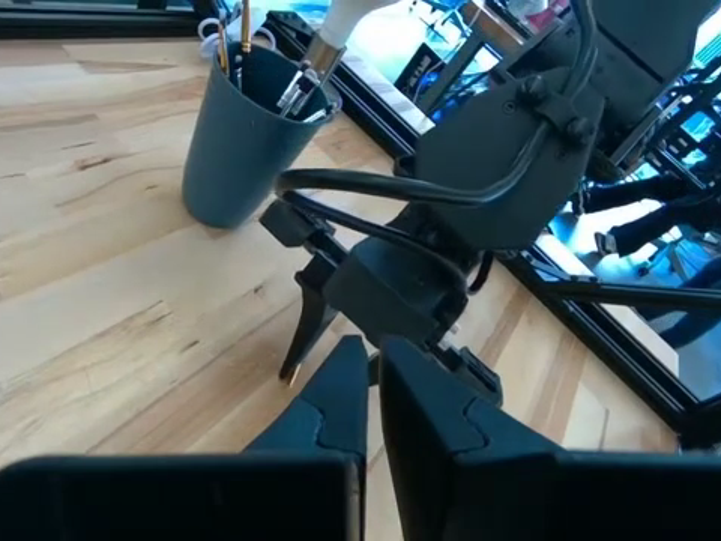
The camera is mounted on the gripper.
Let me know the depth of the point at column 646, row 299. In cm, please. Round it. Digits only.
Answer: 55
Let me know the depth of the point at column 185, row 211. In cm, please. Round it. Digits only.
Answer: 38
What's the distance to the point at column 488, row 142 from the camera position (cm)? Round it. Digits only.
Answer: 20
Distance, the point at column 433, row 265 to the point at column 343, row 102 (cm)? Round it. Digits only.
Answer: 45
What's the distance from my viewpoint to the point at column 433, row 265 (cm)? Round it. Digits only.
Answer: 26
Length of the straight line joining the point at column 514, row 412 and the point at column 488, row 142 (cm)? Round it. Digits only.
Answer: 32
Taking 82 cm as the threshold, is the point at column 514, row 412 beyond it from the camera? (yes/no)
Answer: no
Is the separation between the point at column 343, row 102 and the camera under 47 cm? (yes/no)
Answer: no
